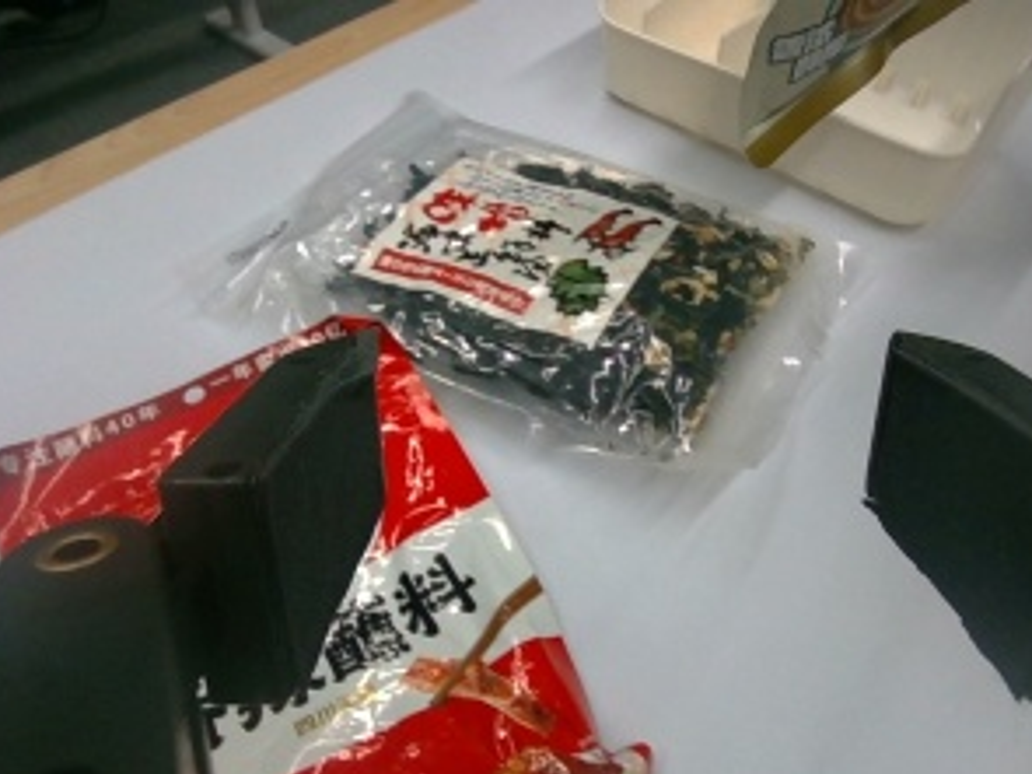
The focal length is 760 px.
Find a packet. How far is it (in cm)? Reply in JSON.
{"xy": [571, 288], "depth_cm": 32.2}
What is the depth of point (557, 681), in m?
0.24
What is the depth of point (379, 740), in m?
0.22
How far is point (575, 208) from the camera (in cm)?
36.2
